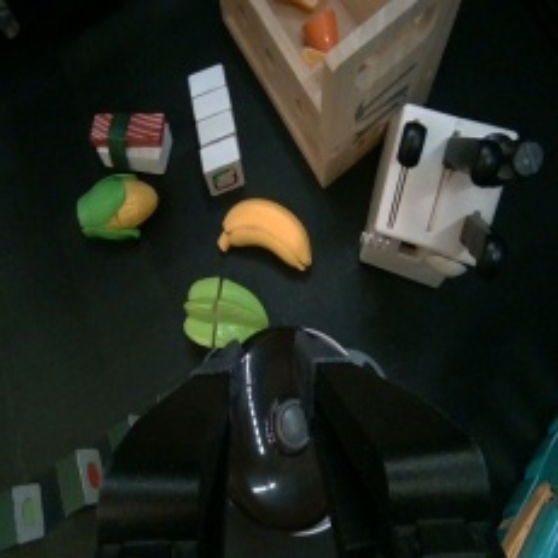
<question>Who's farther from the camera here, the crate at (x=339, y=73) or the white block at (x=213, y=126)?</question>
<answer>Checking the crate at (x=339, y=73) against the white block at (x=213, y=126), the farther from the camera turns out to be the white block.</answer>
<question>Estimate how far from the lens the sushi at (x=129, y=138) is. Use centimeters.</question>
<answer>The camera sees the sushi at (x=129, y=138) at a depth of 36.9 centimeters.</answer>
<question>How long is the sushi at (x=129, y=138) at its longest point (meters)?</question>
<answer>The actual length of the sushi at (x=129, y=138) is close to 0.076 meters.</answer>
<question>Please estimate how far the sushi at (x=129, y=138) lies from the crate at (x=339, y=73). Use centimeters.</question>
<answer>Between the sushi at (x=129, y=138) and the crate at (x=339, y=73), the distance is 20.9 centimeters.</answer>
